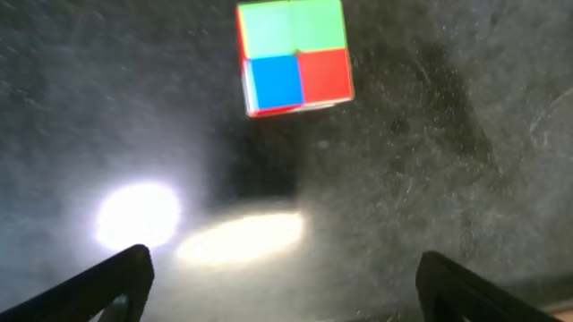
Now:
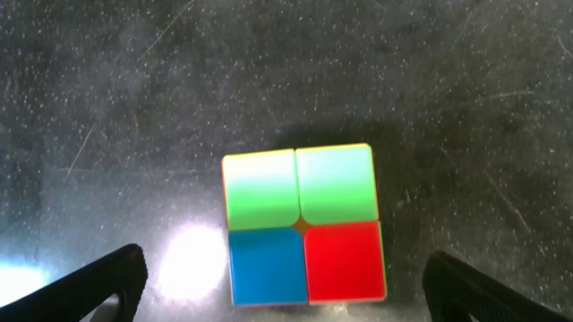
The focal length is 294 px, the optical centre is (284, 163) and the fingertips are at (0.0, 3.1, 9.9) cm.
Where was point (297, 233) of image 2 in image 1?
[294, 58]
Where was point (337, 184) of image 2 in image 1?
[319, 24]
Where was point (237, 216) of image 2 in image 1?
[253, 49]
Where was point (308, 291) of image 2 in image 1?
[303, 95]
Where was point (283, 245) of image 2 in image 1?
[285, 67]
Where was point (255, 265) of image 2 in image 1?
[269, 81]
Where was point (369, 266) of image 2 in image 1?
[340, 77]
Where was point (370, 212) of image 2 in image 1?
[340, 42]
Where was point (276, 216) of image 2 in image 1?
[279, 47]
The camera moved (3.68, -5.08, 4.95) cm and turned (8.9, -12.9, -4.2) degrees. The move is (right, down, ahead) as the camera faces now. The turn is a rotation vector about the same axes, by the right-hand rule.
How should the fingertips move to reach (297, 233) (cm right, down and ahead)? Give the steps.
Match in image 1: (294, 58)
Lens distortion: small
Corrected for the turn = (294, 58) rotated by (-8.9, 12.9, 4.2) degrees = (366, 108)
Shift in y = 108 - 233 = -125 px
Pixels from centre = 108 - 163 = -55 px
Depth = (focal length * move down - pixels from centre * move ahead) / shift = (294 * (-5.08) - (-55) * 4.95) / (-125) = (-1493.52 - (-272.25)) / (-125) = -1221.27 / (-125) = 9.8 cm
Right of the camera = (x - centre x) * depth / focal length = (297 - 284) * 9.8 / 294 = 0.4 cm
Down from the camera = (y - centre y) * depth / focal length = (233 - 163) * 9.8 / 294 = 2.3 cm
From the fingertips = (right, down, depth) - fingertips = (0.4, 2.3, 9.8) - (0.0, 3.1, 9.9) = (0.4, -0.8, -0.1) cm
Between the fingers? yes
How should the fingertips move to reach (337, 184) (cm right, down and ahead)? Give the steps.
Match in image 1: (319, 24)
Lens distortion: small
Corrected for the turn = (319, 24) rotated by (-8.9, 12.9, 4.2) degrees = (394, 76)
Shift in y = 76 - 184 = -108 px
Pixels from centre = 76 - 163 = -87 px
Depth = (focal length * move down - pixels from centre * move ahead) / shift = (294 * (-5.08) - (-87) * 4.95) / (-108) = (-1493.52 - (-430.65)) / (-108) = -1062.87 / (-108) = 9.8 cm
Right of the camera = (x - centre x) * depth / focal length = (337 - 284) * 9.8 / 294 = 1.8 cm
Down from the camera = (y - centre y) * depth / focal length = (184 - 163) * 9.8 / 294 = 0.7 cm
From the fingertips = (right, down, depth) - fingertips = (1.8, 0.7, 9.8) - (0.0, 3.1, 9.9) = (1.8, -2.4, -0.1) cm
Between the fingers? no
